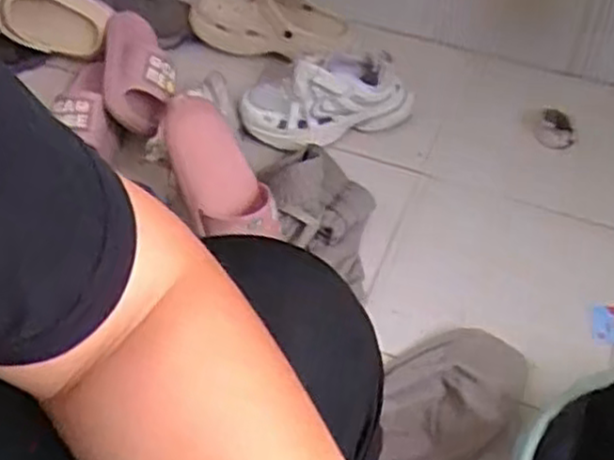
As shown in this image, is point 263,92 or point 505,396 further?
point 263,92

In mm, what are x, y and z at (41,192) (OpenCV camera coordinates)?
(-93, -13, 267)

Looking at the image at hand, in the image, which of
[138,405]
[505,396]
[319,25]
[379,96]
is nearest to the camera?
[138,405]

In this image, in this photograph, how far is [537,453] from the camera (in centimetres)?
69.1

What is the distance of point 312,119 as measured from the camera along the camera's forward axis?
1.130 metres

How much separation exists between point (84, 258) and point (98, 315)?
0.085ft

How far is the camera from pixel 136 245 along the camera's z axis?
30.5 centimetres

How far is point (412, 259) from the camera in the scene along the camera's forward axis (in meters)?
1.086

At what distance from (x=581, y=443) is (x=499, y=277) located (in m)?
0.402

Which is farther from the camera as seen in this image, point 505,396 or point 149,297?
point 505,396

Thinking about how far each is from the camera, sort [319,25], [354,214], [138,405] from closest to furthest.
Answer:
[138,405]
[354,214]
[319,25]

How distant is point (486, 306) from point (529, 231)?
0.413ft

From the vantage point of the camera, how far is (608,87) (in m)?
1.237

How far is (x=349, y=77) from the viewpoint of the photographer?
114.5cm

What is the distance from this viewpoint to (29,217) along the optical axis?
0.869ft

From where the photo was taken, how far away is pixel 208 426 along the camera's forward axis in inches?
11.69

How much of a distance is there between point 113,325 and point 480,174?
0.911 m

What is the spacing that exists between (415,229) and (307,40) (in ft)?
1.234

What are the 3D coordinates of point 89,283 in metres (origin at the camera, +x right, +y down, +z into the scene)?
(-0.083, 0.020, 0.292)

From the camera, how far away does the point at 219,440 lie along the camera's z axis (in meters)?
0.296

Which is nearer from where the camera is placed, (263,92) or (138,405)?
(138,405)

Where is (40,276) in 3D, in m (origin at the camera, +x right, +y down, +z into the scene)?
(-0.096, 0.017, 0.275)

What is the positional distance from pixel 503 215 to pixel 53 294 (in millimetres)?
898
